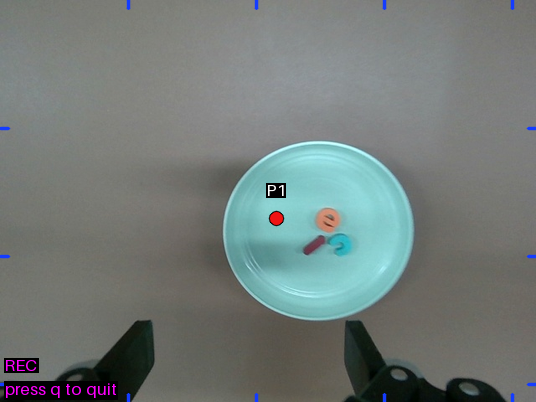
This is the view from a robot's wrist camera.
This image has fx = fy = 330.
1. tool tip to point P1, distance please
7.9 inches
